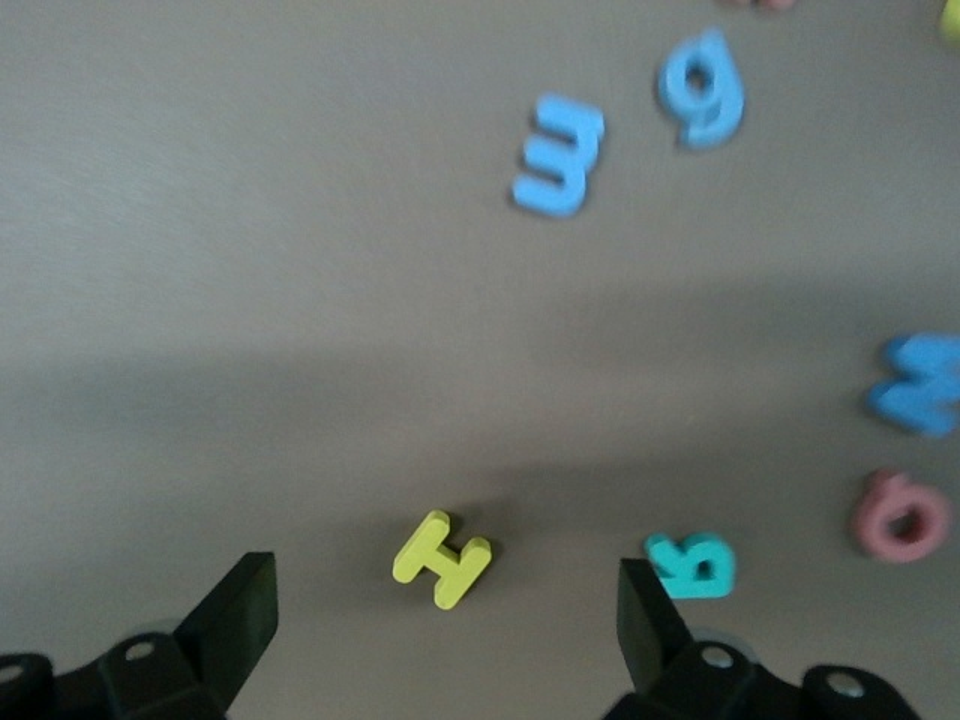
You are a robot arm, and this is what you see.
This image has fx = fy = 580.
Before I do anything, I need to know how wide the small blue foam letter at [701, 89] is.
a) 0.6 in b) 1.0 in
b

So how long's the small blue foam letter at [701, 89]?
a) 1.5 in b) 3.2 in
a

